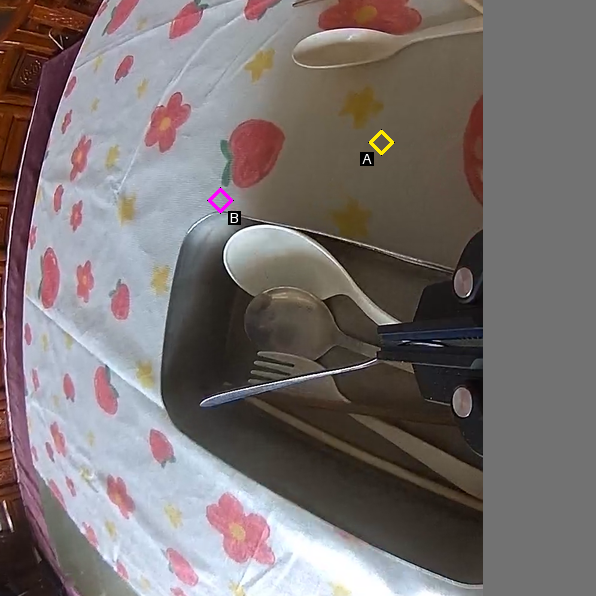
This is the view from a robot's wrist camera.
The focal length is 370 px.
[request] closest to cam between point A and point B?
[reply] point A
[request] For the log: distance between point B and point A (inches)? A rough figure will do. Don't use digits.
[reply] five inches
